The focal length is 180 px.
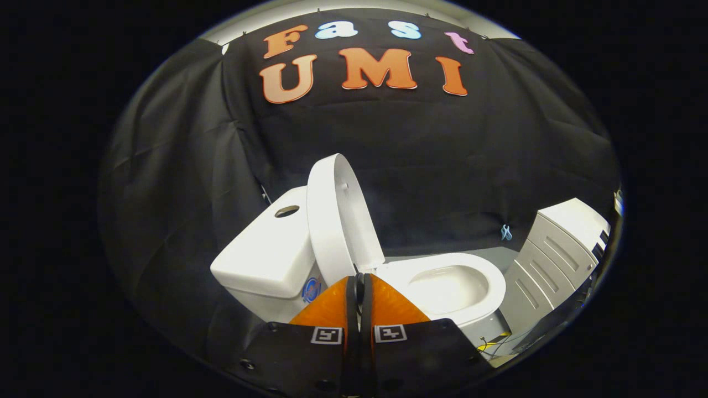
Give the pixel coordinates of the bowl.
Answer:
[451, 288]

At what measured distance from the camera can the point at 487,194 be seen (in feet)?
3.242

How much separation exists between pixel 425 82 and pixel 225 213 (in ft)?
4.304

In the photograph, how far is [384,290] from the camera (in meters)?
0.116

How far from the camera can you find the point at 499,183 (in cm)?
93.8

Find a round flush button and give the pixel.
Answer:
[287, 211]

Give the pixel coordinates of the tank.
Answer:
(265, 255)

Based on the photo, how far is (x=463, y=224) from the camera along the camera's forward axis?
44.01 inches

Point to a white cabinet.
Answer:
(553,255)

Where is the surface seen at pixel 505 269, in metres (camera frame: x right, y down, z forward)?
(1.041, 0.517, 0.895)

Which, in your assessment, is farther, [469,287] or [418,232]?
[418,232]

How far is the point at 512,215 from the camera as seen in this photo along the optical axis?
3.416 feet

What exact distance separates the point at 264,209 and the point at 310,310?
100.1 centimetres

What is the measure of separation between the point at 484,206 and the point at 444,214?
0.322m

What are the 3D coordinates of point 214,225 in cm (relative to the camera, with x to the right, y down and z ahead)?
(-72.2, 10.9, 69.1)

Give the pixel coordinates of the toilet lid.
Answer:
(338, 221)

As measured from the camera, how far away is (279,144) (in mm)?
894

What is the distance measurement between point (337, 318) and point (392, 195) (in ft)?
3.227

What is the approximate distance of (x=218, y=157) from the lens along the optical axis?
0.692m

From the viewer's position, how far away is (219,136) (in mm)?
677

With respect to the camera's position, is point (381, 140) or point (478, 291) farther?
point (381, 140)
